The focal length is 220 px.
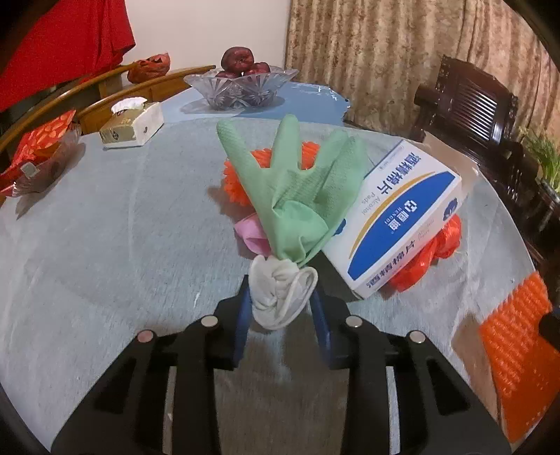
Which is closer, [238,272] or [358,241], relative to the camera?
[358,241]

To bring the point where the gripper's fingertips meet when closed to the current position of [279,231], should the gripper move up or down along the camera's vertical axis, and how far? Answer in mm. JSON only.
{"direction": "up", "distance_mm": 34}

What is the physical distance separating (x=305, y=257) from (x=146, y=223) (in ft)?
0.50

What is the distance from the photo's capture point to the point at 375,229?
4.75 inches

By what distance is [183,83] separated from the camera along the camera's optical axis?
0.90 metres

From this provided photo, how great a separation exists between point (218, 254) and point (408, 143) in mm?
163

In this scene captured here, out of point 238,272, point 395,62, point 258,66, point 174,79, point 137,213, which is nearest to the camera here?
point 238,272

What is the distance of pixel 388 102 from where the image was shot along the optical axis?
5.000 ft

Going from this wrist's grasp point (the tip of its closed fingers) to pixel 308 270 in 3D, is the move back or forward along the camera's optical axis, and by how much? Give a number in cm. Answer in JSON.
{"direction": "back", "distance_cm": 2.2}

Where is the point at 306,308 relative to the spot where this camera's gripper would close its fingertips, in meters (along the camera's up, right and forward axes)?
(-0.016, 0.016, 0.001)

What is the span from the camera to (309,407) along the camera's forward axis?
8.7 cm

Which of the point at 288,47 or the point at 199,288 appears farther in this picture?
the point at 288,47

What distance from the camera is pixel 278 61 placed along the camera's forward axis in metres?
1.76

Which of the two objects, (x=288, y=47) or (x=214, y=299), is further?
(x=288, y=47)

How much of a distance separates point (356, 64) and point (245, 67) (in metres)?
1.75

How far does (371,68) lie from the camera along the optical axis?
55.23 inches

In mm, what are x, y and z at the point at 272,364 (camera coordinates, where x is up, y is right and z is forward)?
(-77, -6, 106)

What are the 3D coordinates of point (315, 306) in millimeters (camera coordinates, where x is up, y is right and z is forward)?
(-36, 16, 94)

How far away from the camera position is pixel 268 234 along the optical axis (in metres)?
0.13

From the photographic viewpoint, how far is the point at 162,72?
785 mm

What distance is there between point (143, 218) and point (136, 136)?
0.21m

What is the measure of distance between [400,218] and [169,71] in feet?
4.96

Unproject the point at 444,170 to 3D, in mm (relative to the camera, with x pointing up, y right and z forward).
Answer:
(38, 105, 106)

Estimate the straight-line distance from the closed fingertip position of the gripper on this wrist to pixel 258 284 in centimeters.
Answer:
2.7

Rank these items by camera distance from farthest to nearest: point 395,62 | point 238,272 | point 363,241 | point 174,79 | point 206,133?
1. point 395,62
2. point 174,79
3. point 206,133
4. point 238,272
5. point 363,241

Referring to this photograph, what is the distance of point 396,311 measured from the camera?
0.13 m

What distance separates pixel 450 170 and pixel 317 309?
0.12 m
